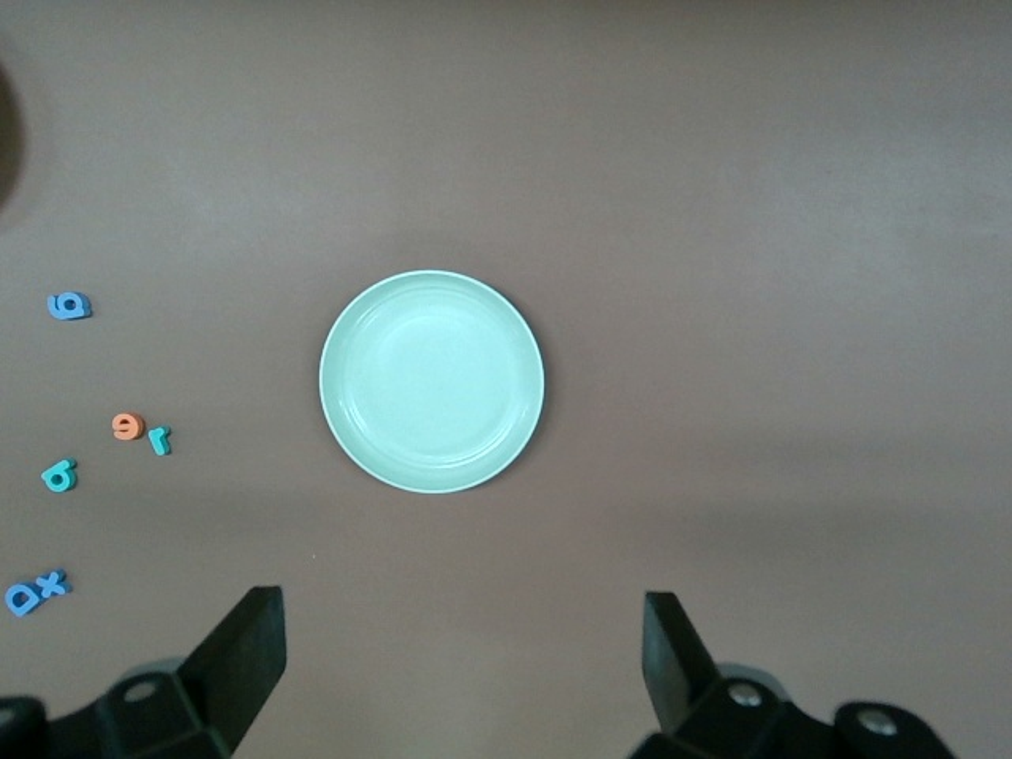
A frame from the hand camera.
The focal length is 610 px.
Edge to edge, the green plate spans 0.20 m.
Seen from the camera, the green plate lies at a depth of 0.56 m.
